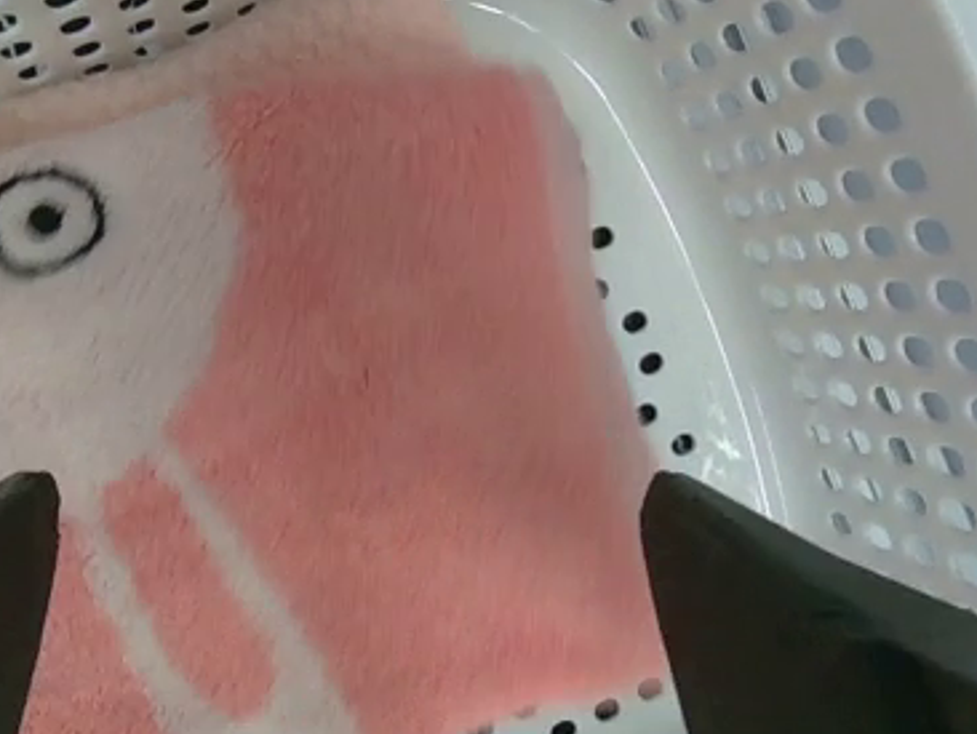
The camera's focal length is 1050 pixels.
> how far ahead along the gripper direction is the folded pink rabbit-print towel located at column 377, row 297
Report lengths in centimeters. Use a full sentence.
In the pointing direction, the distance still to close between the jaws and the folded pink rabbit-print towel located at column 377, row 297 is 6.0 centimeters.
